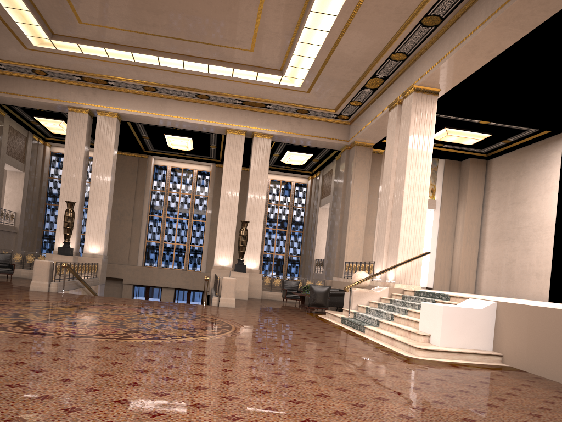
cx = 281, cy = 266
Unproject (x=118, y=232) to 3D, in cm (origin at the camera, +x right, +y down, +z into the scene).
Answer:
(-820, -173, 2436)

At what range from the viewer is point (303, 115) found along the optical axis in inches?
737

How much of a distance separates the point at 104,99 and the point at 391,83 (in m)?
10.2

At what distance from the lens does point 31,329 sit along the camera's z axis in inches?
260

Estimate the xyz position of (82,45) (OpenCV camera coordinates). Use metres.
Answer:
(-6.01, -6.66, 14.61)

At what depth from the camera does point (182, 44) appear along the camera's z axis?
1412cm

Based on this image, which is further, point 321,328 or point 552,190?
point 552,190

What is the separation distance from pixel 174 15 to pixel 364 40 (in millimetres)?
4985

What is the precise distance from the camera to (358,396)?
455 centimetres

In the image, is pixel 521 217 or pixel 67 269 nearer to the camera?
pixel 67 269

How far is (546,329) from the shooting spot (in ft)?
22.0

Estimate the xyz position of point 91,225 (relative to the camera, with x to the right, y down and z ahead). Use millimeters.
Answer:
(-6972, -1506, 17779)

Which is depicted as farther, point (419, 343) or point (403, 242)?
point (403, 242)

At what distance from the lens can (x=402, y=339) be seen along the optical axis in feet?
27.1

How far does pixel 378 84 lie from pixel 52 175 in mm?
17377

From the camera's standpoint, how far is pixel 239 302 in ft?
50.9

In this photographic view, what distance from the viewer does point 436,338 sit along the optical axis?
7910mm

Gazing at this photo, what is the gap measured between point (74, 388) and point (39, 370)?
72 centimetres

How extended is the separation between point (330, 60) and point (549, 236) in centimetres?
883

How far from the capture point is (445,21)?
11.2 metres

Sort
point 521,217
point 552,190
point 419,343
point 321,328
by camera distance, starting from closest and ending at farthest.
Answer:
1. point 419,343
2. point 321,328
3. point 552,190
4. point 521,217

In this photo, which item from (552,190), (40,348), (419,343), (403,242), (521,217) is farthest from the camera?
(521,217)

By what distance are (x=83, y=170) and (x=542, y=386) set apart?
16589 millimetres
